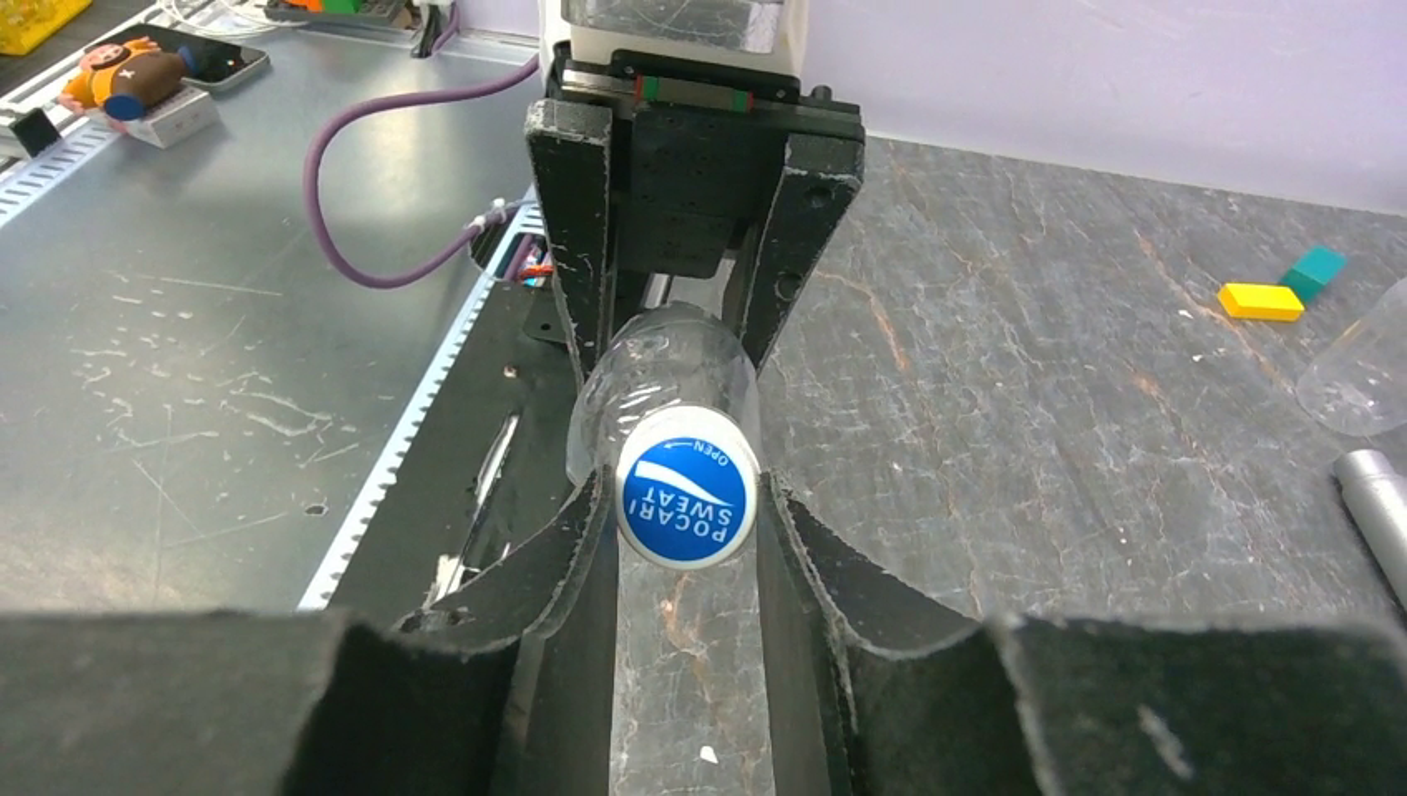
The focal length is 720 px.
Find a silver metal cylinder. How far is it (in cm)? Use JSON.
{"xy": [1369, 481], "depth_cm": 41.4}
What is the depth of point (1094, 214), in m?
0.605
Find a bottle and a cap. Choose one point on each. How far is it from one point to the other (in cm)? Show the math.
Bottle: at (666, 422), depth ~ 13.8 cm
Cap: at (686, 471), depth ~ 13.4 cm
Offset across the image ~ 1.0 cm
Depth offset = 13.8 - 13.4 = 0.4 cm
Distance = sqrt(offset across the image**2 + depth offset**2) = sqrt(1.0**2 + 0.4**2) = 1.1 cm
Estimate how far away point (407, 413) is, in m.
0.422
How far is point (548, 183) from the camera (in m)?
0.188
